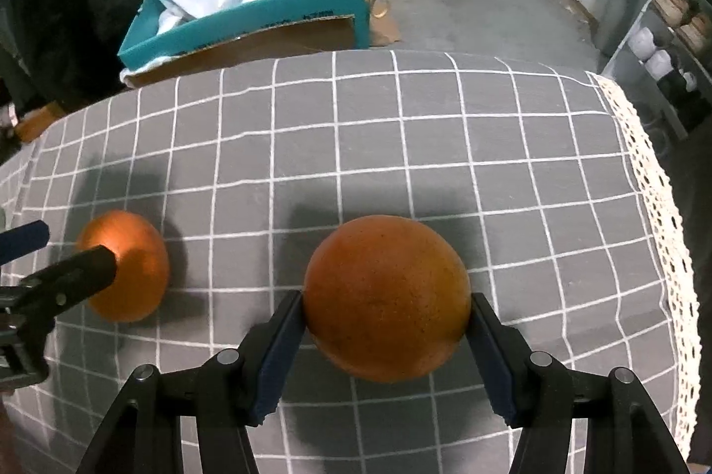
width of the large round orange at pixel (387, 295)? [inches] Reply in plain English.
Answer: I'd put it at 2.3 inches.
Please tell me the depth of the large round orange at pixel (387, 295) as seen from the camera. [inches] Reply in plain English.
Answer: Looks like 3.5 inches.
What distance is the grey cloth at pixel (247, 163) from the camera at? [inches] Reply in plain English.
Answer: It's about 6.9 inches away.
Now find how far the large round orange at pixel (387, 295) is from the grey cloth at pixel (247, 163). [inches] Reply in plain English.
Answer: About 5.3 inches apart.
